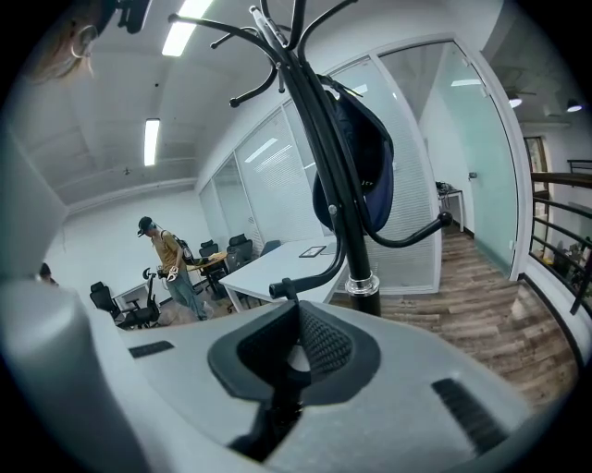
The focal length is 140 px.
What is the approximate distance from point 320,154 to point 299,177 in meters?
1.446

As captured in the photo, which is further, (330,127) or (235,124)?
(235,124)

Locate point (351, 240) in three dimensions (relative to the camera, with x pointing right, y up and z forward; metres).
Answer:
(0.071, -0.010, 0.178)

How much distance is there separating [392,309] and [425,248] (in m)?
0.647

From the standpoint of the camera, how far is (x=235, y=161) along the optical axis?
2072 mm

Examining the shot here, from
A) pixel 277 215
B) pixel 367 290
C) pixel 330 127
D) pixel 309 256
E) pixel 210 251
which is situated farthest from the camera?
pixel 210 251

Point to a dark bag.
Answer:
(369, 167)

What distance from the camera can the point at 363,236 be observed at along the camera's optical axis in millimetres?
184

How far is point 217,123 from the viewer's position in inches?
80.47

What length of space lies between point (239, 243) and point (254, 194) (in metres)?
0.907

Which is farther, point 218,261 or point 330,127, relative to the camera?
point 218,261

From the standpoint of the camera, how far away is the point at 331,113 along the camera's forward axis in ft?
0.511

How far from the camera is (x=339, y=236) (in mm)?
177

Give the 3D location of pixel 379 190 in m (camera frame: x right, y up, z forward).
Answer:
(0.114, 0.059, 0.175)

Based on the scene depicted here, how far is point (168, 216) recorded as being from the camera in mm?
2806

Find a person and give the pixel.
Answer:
(171, 263)

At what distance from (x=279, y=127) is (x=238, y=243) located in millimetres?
1900

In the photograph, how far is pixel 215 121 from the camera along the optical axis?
2072 millimetres

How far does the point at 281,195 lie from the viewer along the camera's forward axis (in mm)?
1729
